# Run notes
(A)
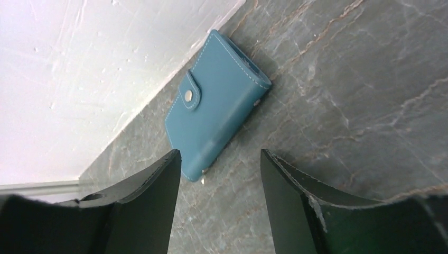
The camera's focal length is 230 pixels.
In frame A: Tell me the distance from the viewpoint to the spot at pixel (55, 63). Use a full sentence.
Along the camera's viewing axis, the spot at pixel (55, 63) is 21.2 cm out.
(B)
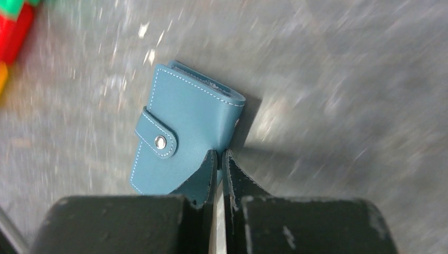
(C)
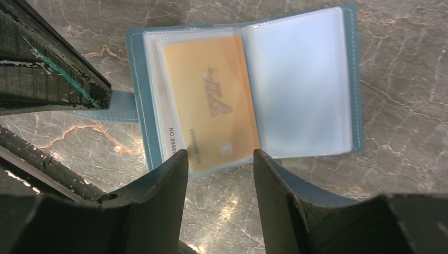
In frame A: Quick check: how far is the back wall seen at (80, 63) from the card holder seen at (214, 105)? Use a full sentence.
Measured in 3D, the distance from the back wall seen at (80, 63) to the card holder seen at (214, 105) is 14.8 cm.
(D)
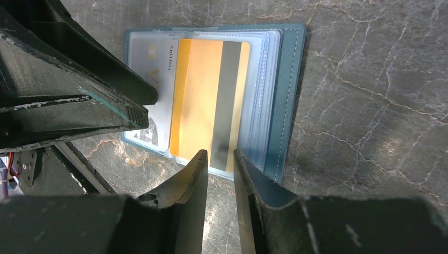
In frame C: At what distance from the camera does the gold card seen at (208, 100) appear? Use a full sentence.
The camera sees the gold card seen at (208, 100) at a depth of 15.5 cm.
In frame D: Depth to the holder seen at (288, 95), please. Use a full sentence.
In camera coordinates, the holder seen at (288, 95) has a depth of 13.7 cm.
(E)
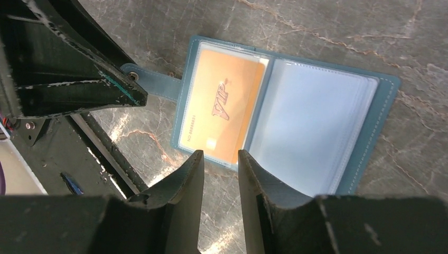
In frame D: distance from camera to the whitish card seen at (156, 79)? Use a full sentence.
The whitish card seen at (156, 79) lies at roughly 18.2 cm from the camera.
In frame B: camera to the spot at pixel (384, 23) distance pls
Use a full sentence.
The camera depth at the spot at pixel (384, 23) is 10.9 cm.
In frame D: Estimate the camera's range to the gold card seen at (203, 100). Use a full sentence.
The camera depth at the gold card seen at (203, 100) is 16.0 cm.
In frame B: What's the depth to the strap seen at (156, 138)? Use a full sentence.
In camera coordinates, the strap seen at (156, 138) has a depth of 16.7 cm.
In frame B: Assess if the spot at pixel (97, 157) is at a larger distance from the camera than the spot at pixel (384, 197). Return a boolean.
True
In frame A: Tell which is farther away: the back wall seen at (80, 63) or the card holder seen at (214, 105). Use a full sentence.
Of the back wall seen at (80, 63) and the card holder seen at (214, 105), the one sitting further away is the back wall.
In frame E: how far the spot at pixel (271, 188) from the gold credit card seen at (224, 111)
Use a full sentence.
The straight-line distance between the spot at pixel (271, 188) and the gold credit card seen at (224, 111) is 11.4 cm.
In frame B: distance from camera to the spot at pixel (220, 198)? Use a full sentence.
As far as I can tell, the spot at pixel (220, 198) is 8.9 cm from the camera.
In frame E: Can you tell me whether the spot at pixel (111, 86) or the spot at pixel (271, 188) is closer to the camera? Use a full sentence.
For the spot at pixel (111, 86) versus the spot at pixel (271, 188), closer to the camera is the spot at pixel (271, 188).
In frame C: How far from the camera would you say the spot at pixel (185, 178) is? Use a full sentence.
Relative to the camera, the spot at pixel (185, 178) sits at a depth of 13.2 cm.
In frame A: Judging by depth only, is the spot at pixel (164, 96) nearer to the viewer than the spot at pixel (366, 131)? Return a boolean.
False
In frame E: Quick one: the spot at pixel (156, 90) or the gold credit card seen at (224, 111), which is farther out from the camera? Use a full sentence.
Between the gold credit card seen at (224, 111) and the spot at pixel (156, 90), the more distant from the lens is the spot at pixel (156, 90).
